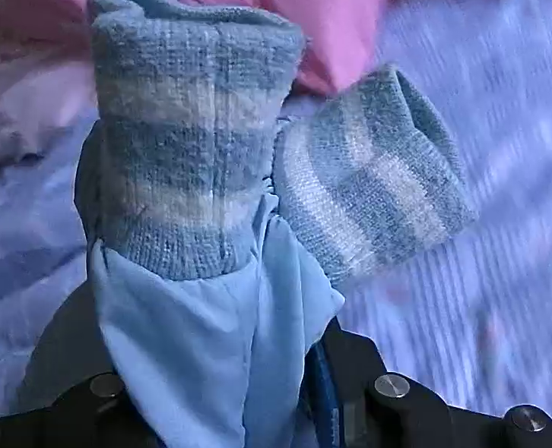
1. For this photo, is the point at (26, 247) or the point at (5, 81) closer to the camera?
the point at (26, 247)
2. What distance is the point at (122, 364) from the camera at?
about 0.072 m
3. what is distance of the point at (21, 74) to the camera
about 0.574 m
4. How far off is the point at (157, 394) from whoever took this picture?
about 0.073 m
